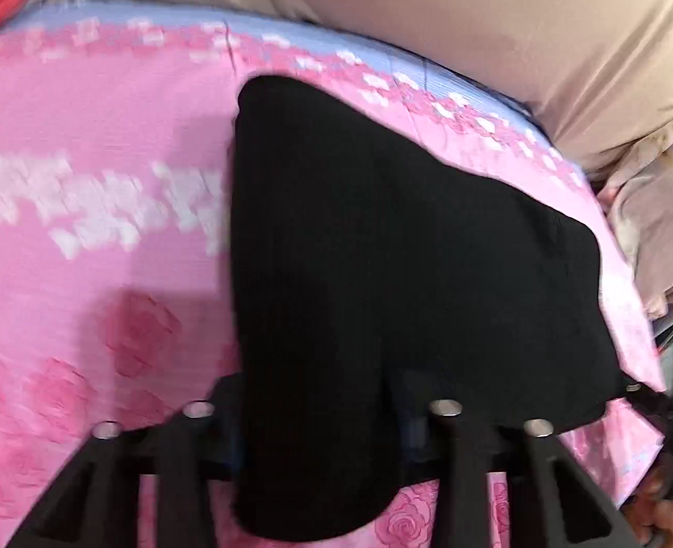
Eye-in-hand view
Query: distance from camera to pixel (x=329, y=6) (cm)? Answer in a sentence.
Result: The depth is 33.9 centimeters.
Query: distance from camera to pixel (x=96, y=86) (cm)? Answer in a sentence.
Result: The depth is 18.0 centimeters.
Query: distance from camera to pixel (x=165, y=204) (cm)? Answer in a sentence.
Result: The depth is 15.5 centimeters.
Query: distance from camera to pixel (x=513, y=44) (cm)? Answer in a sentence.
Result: The depth is 34.4 centimeters.
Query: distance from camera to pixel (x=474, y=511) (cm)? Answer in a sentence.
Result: The depth is 4.4 centimeters.
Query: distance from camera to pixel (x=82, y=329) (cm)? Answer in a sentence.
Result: The depth is 10.6 centimeters.
